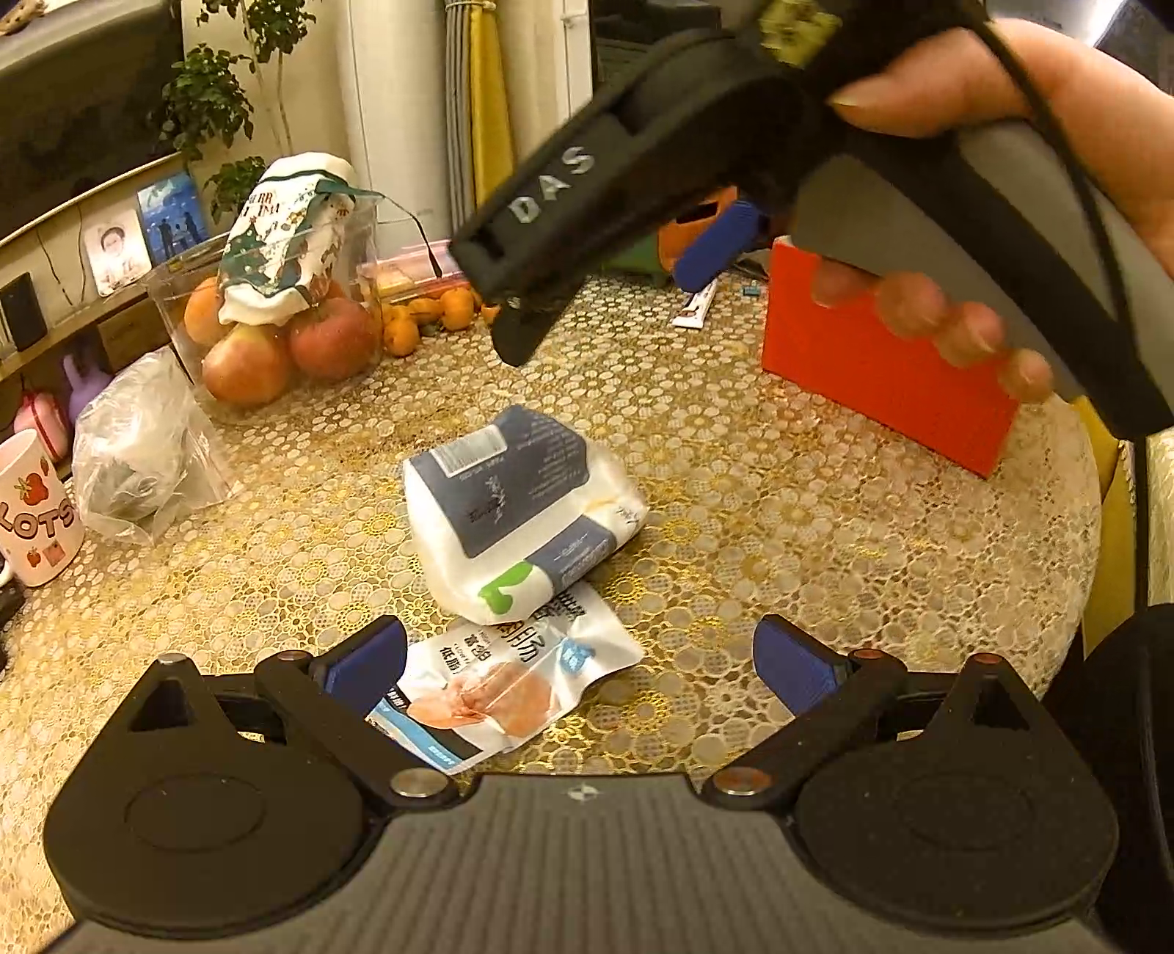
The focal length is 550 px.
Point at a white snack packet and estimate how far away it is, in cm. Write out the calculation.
Pixel: (515, 508)
Endpoints: (465, 437), (565, 588)
Size in the image = √((565 − 465)² + (588 − 437)²) = 181 px
True size ≈ 7.6 cm
Distance = focal length × true size ÷ size in the image = 550 × 7.6 ÷ 181 = 23.1 cm
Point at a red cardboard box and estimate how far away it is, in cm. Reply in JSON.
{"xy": [841, 356], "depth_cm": 36.3}
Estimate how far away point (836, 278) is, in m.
0.137
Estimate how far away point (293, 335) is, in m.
0.410
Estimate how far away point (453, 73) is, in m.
1.253
